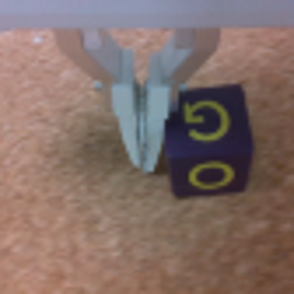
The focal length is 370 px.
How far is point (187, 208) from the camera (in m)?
0.176
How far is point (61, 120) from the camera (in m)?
0.219
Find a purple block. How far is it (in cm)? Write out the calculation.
Pixel: (208, 148)
Edges: (165, 148), (248, 136)
Span in pixels = √((248 - 165)² + (148 - 136)²) = 84 px
Actual span ≈ 3.5 cm
Depth = focal length × actual span / span in pixels = 370 × 3.5 / 84 = 15.4 cm
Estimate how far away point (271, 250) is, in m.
0.160
